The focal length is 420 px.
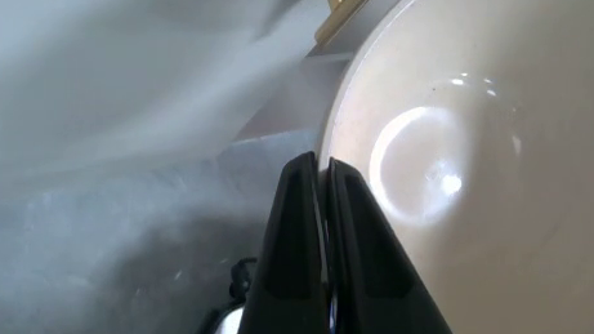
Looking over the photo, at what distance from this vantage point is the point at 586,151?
0.562ft

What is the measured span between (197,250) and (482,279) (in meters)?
0.659

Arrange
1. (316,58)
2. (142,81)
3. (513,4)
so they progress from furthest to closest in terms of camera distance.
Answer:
(316,58), (142,81), (513,4)

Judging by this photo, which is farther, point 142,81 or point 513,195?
point 142,81

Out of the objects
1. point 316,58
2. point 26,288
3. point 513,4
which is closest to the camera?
point 513,4

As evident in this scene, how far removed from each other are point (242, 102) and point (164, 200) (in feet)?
1.221

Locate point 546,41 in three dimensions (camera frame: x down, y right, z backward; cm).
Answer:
(-4.7, 9.4, -15.9)

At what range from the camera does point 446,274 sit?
0.588 feet

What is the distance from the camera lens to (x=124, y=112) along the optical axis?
35.8 centimetres

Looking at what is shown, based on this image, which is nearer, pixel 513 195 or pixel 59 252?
pixel 513 195

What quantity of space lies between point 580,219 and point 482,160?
46 millimetres

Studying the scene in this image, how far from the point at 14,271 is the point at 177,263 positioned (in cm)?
25.4

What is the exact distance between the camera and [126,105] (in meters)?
0.343

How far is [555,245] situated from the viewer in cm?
17.4

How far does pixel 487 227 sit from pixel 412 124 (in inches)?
2.26

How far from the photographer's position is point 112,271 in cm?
70.0

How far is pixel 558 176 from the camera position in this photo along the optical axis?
17.8 centimetres

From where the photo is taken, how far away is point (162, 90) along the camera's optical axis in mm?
341

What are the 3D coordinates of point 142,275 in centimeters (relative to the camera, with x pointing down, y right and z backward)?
(19.1, -27.2, -72.1)

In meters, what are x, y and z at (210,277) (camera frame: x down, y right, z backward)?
(0.209, -0.162, -0.773)

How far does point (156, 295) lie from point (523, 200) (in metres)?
0.681

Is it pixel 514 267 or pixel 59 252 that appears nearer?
pixel 514 267

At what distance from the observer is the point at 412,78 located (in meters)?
0.166
